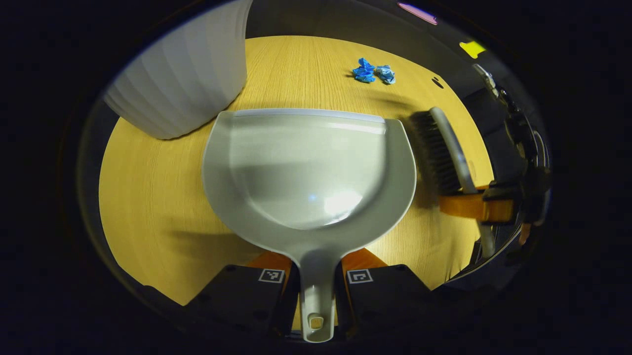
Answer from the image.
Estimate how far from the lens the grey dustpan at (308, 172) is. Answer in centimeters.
15.4 centimeters
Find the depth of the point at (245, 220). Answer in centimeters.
12.2 centimeters
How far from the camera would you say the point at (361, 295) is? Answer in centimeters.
5.3 centimeters
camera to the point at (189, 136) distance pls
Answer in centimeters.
15.5 centimeters
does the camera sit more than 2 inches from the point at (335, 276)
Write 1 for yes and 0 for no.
1
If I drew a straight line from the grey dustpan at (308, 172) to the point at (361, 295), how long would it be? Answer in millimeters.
125 millimeters
